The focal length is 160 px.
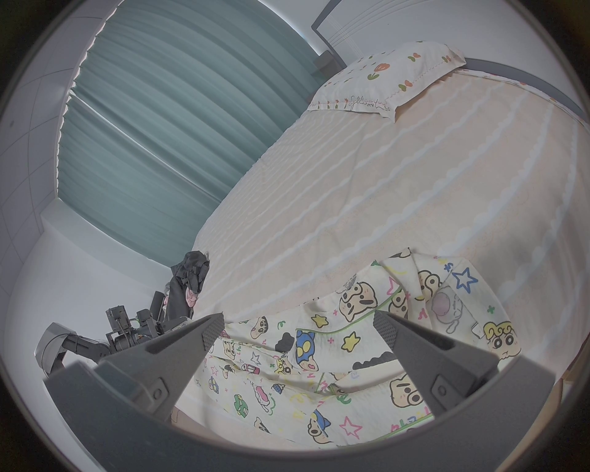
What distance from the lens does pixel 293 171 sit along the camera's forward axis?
529 millimetres

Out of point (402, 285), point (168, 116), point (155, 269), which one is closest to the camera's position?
point (402, 285)

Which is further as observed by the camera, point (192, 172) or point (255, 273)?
point (192, 172)

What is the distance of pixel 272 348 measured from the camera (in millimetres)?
227

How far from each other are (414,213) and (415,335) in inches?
7.44

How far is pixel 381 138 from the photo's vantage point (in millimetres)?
295

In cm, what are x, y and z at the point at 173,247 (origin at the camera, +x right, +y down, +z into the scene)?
(-176.6, 16.1, 196.2)

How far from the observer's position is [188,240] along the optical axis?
6.350 ft

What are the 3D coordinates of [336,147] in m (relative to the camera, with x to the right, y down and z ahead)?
(0.119, -0.249, 0.405)

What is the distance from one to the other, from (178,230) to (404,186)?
232.5 centimetres

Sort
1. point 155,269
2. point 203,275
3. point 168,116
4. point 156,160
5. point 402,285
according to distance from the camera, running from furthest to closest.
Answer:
1. point 155,269
2. point 156,160
3. point 168,116
4. point 203,275
5. point 402,285

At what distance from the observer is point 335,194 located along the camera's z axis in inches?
12.46

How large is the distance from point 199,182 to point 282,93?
116.9cm

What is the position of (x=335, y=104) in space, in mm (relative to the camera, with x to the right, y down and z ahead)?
(175, -567, 548)

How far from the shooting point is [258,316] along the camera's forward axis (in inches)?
12.00

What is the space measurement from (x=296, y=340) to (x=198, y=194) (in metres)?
1.822

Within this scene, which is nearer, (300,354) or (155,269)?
(300,354)

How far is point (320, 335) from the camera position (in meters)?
0.168

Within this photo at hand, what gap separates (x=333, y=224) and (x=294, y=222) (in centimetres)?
11.6

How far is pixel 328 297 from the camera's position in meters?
0.214

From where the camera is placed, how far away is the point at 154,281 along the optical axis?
6.255ft

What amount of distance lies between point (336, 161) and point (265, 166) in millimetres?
597

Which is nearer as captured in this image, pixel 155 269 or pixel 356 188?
pixel 356 188
